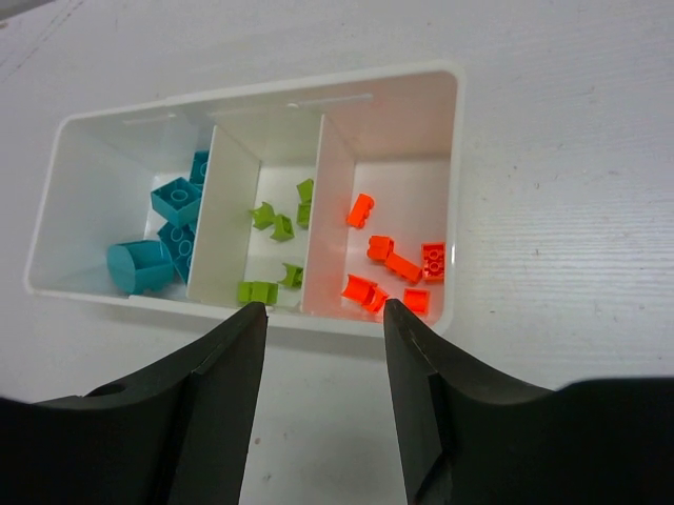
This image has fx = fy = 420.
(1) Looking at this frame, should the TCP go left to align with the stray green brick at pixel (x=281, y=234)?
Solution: yes
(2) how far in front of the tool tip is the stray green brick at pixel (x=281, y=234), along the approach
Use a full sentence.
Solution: The approach depth from the fingertips to the stray green brick at pixel (x=281, y=234) is about 5.3 in.
